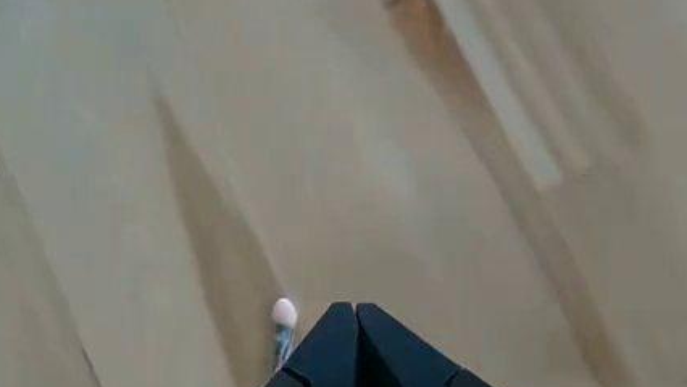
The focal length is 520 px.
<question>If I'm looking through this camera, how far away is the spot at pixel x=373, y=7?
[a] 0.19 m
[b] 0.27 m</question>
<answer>[a] 0.19 m</answer>
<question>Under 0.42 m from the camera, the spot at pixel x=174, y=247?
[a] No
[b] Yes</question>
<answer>[b] Yes</answer>
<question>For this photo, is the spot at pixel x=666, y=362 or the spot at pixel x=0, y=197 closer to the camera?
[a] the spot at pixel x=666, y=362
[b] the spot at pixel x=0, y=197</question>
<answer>[a] the spot at pixel x=666, y=362</answer>
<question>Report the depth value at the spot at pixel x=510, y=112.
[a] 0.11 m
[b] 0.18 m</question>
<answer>[b] 0.18 m</answer>
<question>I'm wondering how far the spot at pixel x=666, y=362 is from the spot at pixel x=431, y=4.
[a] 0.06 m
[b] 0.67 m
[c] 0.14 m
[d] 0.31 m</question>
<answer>[c] 0.14 m</answer>
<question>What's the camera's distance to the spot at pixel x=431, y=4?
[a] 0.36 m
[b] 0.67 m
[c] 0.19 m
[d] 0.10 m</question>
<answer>[c] 0.19 m</answer>
